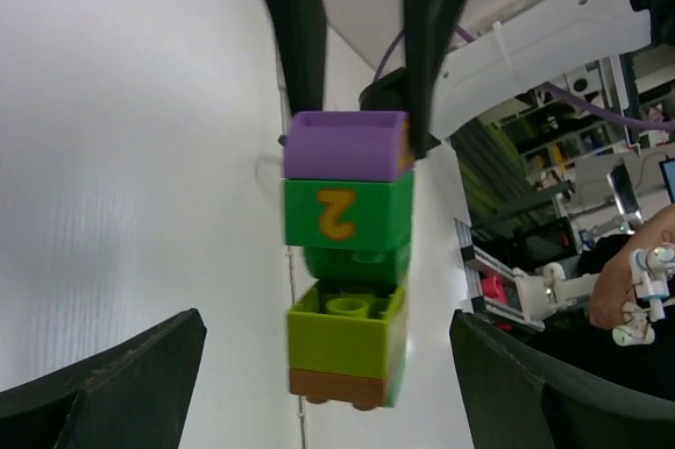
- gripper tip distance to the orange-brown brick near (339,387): 22 mm
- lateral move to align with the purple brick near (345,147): 7 mm to the right
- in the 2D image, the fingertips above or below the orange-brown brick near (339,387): above
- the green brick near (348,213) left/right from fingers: 8 mm to the right
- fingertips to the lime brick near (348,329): 18 mm
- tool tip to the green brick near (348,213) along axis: 11 mm
